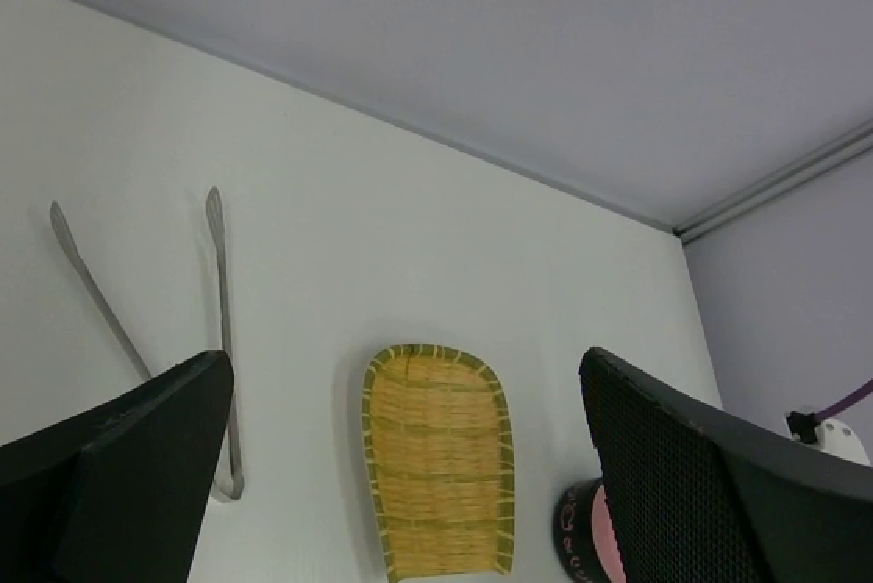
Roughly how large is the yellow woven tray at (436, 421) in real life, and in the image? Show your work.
Physical size ≈ 20.6 cm
Edges: (427, 345), (452, 572)
Size in the image = √((452 - 427)² + (572 - 345)²) = 228 px
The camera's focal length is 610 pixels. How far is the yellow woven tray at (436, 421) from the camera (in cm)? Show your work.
Distance = focal length · physical size / size in the image = 610 · 20.6 / 228 = 55.1 cm
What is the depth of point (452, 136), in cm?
81.2
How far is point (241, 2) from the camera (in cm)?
62.2
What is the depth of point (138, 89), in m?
0.593
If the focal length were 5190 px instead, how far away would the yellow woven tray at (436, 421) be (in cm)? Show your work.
Distance = focal length · physical size / size in the image = 5190 · 20.6 / 228 = 468.9 cm
